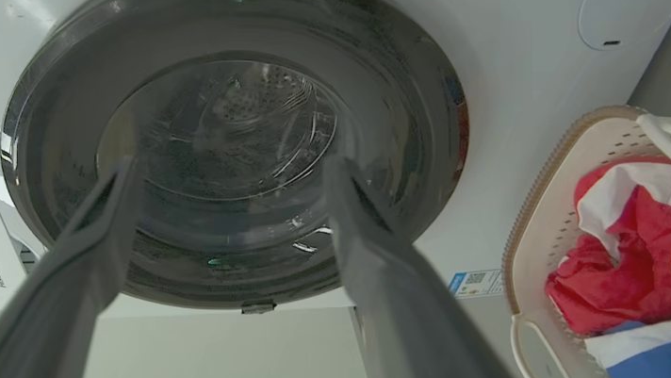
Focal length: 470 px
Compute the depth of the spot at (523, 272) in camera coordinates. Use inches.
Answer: 24.9 inches.
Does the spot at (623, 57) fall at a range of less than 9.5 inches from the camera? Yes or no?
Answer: No.
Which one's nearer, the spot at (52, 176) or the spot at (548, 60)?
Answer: The spot at (52, 176).
